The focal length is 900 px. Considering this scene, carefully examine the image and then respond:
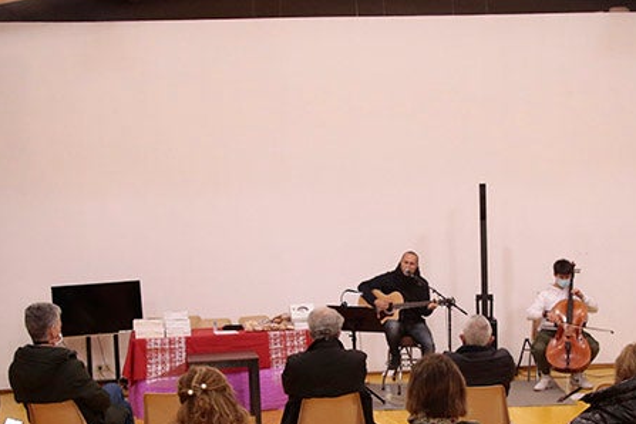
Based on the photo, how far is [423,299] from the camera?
8179mm

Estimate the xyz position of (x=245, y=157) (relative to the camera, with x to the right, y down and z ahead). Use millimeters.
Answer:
(-694, -525, 9103)

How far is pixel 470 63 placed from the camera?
29.7ft

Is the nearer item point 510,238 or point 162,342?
point 162,342

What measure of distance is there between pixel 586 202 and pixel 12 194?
18.5 feet

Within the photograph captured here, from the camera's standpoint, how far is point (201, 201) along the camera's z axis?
29.9 ft

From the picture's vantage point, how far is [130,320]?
8.51 m

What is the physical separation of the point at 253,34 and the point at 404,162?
1.93 metres

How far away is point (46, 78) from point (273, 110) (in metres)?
2.18

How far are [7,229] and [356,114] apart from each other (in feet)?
11.6

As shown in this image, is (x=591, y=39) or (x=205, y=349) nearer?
(x=205, y=349)

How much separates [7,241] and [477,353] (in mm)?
5745

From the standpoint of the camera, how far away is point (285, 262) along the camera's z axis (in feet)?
29.7

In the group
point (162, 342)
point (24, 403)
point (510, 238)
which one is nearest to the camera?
point (24, 403)

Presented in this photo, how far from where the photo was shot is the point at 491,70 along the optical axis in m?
9.05

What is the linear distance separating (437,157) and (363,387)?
469cm

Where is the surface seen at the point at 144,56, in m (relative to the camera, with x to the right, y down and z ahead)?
(-1.65, -1.49, 9.16)

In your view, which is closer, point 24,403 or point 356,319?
point 24,403

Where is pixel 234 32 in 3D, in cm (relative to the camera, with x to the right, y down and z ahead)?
(-79, -174, 915)

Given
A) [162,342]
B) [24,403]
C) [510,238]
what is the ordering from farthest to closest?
1. [510,238]
2. [162,342]
3. [24,403]

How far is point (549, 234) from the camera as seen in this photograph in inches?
353

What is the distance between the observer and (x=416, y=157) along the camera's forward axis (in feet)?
29.7

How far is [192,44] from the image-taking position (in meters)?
9.15
